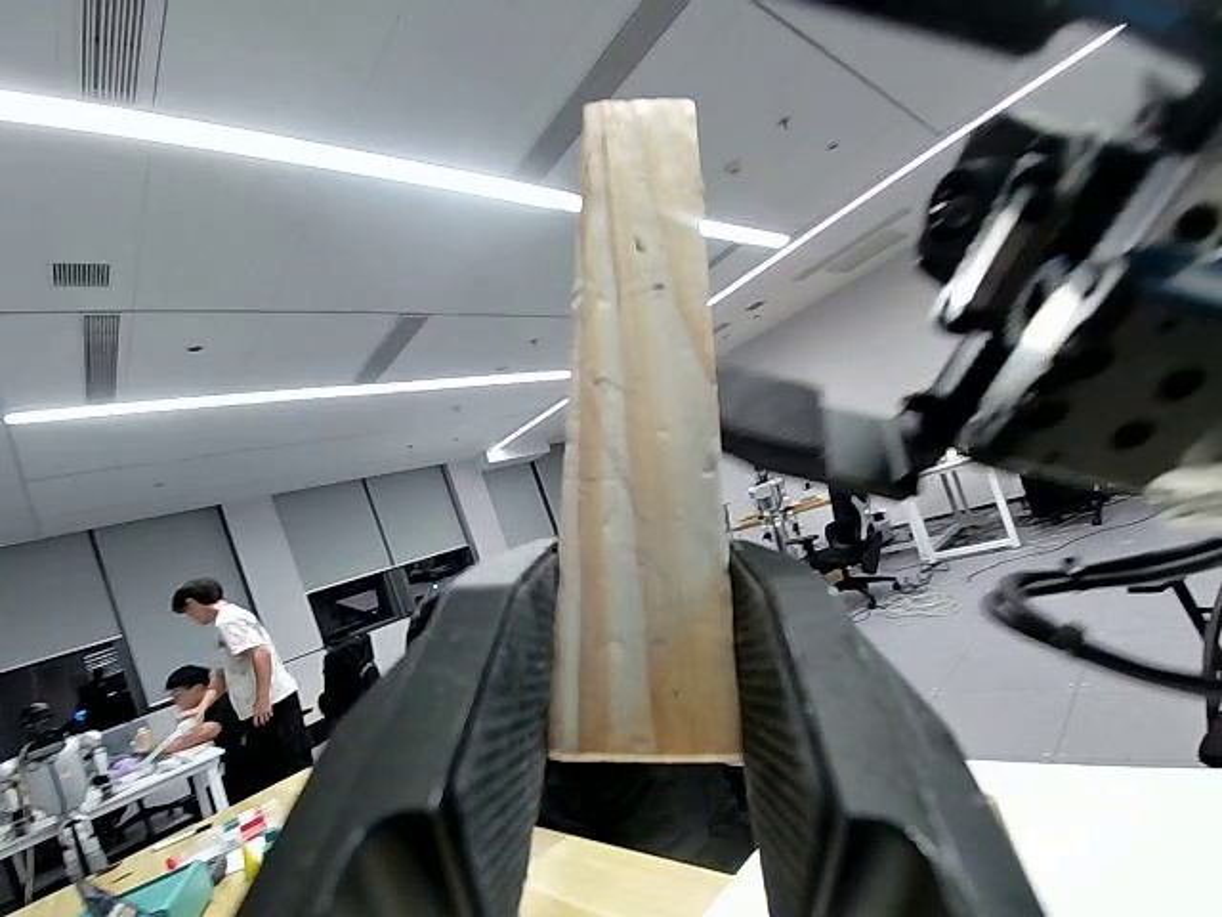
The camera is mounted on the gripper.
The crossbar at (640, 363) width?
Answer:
Approximately 2.6 cm.
